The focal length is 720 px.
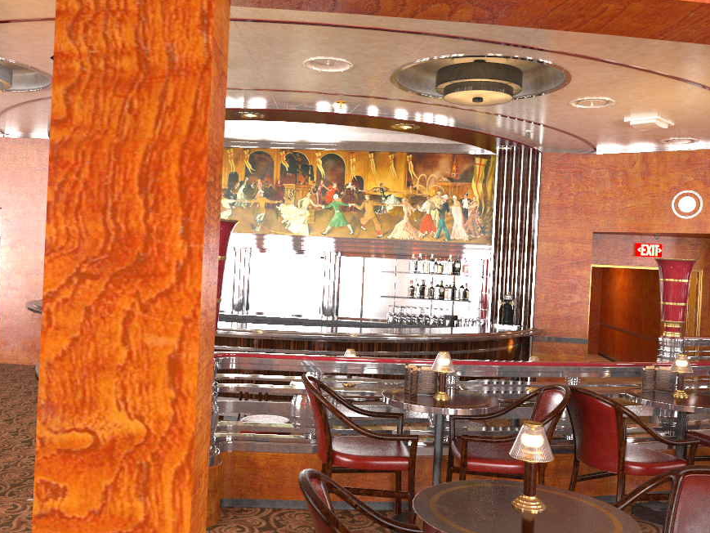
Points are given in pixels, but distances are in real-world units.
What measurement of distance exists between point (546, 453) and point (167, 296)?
4.02 feet

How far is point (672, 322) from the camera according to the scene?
708 cm

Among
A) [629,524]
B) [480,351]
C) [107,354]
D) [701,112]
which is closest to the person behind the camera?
[107,354]

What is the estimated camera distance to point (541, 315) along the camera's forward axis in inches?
412

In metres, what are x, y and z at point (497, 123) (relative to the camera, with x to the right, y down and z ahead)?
(1.73, -1.73, 8.83)

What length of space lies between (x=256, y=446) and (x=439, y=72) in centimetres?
407

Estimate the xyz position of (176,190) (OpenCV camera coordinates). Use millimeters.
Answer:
(-386, -165, 1551)

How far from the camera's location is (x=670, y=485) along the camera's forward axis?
4778 millimetres

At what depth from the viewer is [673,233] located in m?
9.92

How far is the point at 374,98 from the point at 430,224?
3.48 meters

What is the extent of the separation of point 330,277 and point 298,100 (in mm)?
3630

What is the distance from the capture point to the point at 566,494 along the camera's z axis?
7.59ft

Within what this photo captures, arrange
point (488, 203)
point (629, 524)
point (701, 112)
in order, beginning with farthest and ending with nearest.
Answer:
1. point (488, 203)
2. point (701, 112)
3. point (629, 524)

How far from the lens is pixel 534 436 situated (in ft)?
7.03

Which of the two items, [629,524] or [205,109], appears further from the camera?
[629,524]

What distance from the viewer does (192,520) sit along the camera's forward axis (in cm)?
159

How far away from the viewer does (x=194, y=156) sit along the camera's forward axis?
155 centimetres

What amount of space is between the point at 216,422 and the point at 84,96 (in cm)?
261

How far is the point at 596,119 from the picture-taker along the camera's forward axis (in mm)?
8359

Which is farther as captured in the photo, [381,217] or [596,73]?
[381,217]

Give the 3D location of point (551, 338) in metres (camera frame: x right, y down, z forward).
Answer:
(2.82, 1.04, 10.45)

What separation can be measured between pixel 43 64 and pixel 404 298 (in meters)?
6.16

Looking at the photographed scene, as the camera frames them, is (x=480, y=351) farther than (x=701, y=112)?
Yes
